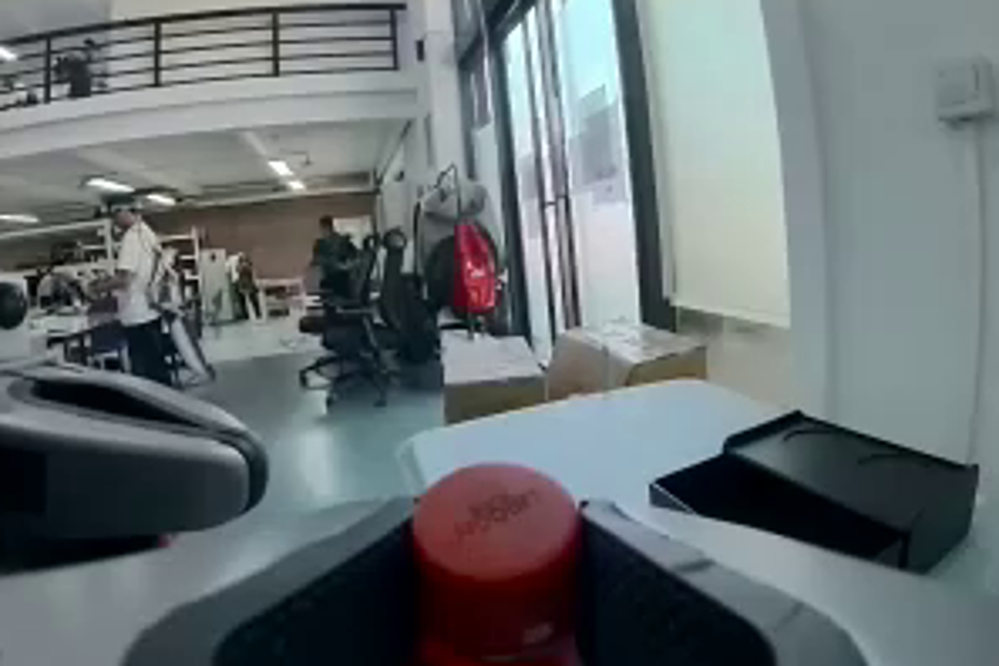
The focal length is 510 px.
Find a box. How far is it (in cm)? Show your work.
Pixel: (489, 378)
Edges: (441, 379), (542, 370)
Size in pixels = √((542 − 441)² + (379 − 370)²) = 101 px
Physical size ≈ 28.7 cm
Depth = focal length × physical size / size in pixels = 510 × 28.7 / 101 = 144.9 cm
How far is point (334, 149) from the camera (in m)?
5.335
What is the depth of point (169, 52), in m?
4.507
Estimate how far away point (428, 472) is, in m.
0.721
